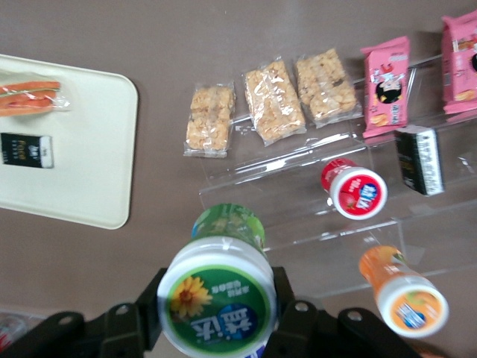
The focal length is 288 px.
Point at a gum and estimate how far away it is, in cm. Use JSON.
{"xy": [219, 298], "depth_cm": 12.4}
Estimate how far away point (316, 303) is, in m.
0.52
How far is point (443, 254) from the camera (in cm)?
48.3
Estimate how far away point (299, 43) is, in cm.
43.1
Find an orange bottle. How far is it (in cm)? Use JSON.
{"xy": [403, 292], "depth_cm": 25.6}
